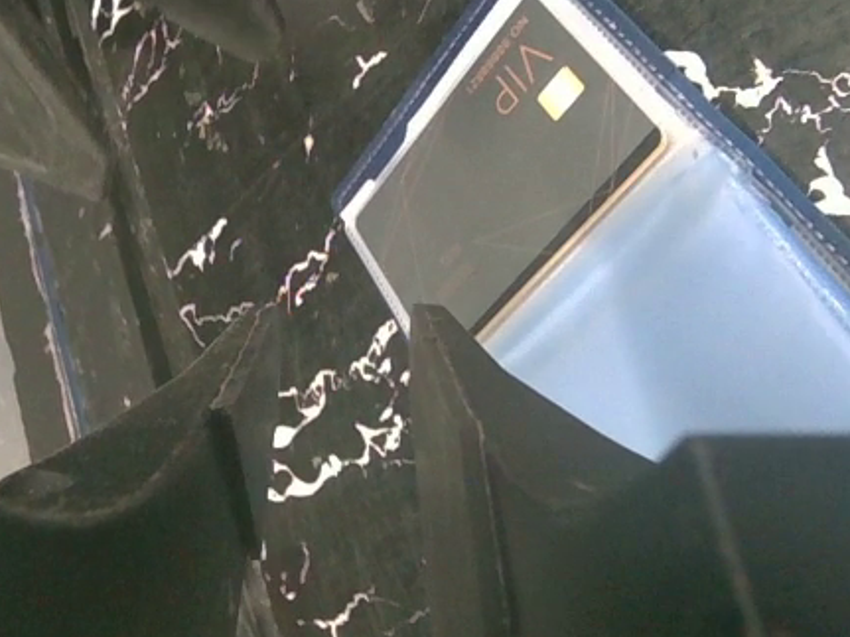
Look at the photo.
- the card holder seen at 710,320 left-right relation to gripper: right
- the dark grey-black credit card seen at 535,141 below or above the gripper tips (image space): above
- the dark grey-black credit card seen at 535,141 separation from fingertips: 9 cm
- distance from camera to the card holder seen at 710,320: 17 cm
